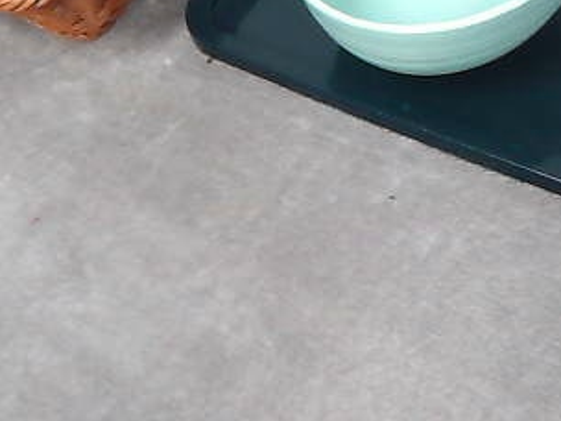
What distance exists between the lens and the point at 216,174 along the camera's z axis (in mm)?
366

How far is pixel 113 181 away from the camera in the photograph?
1.242 feet

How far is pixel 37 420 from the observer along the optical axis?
32.6cm

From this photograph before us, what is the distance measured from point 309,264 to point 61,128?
0.490 feet

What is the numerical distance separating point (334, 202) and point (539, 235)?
0.266 ft

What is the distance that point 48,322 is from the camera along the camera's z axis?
0.348 meters

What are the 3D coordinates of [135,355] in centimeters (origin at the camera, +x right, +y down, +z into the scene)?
(-5.8, 5.8, 33.0)

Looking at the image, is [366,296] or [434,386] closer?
[434,386]

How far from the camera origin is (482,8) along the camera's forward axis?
368mm

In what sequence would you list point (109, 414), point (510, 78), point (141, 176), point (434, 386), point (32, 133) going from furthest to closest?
point (32, 133) > point (141, 176) > point (510, 78) > point (109, 414) > point (434, 386)

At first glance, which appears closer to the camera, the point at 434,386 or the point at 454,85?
the point at 434,386

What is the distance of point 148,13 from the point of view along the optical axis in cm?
42.7

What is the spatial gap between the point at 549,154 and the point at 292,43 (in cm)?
12.9

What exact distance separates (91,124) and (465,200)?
181 mm

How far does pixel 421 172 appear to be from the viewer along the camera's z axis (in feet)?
1.124

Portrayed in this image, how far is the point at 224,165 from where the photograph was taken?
368 mm

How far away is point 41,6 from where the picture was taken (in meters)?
0.365

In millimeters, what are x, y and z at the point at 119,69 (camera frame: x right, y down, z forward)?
(-79, -69, 413)

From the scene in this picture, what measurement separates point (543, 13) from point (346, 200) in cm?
10.0

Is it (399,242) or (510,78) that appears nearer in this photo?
(399,242)

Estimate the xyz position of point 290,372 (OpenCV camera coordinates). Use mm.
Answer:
(4, 61, 311)

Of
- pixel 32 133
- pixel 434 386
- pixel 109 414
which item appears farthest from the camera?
pixel 32 133
